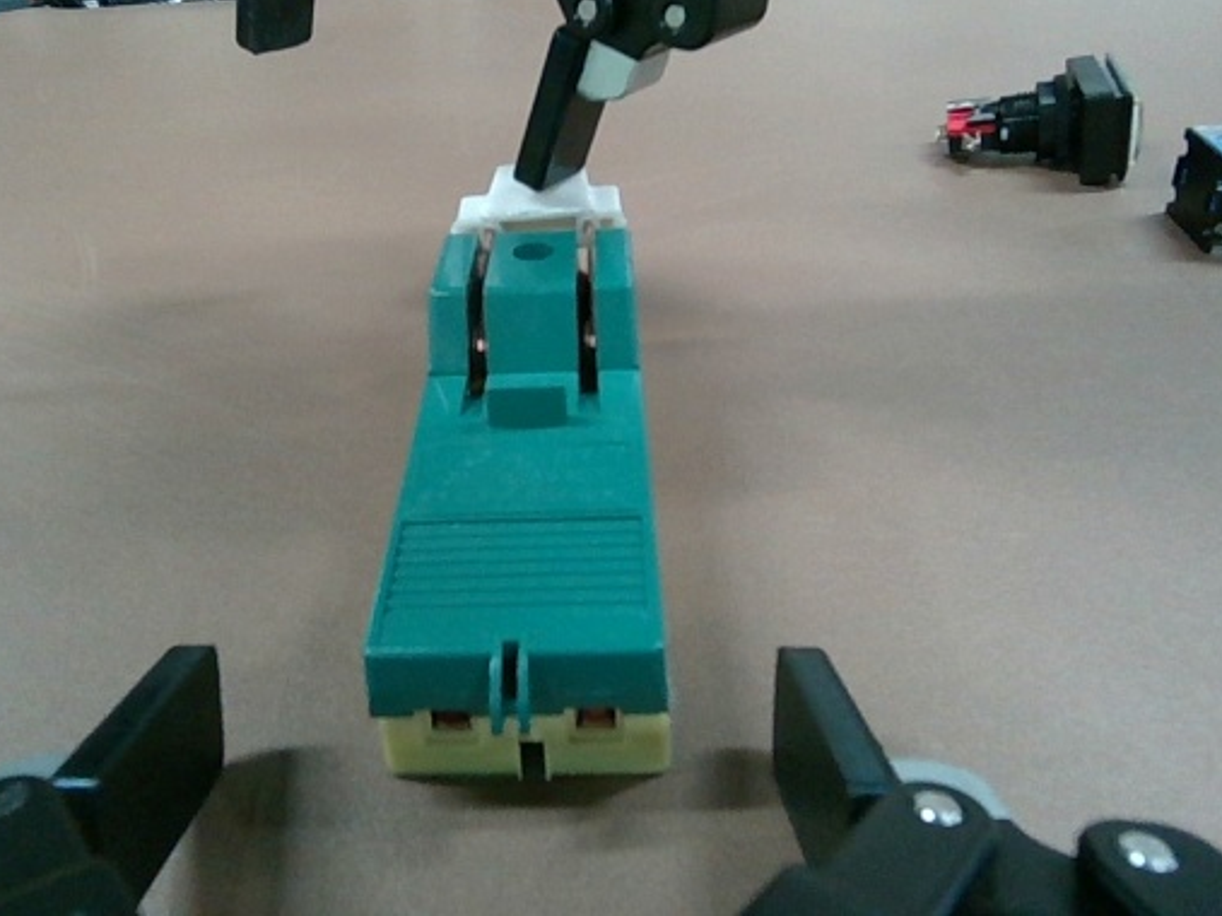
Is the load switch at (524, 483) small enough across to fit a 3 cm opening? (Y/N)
N

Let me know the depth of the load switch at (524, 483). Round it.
16 cm

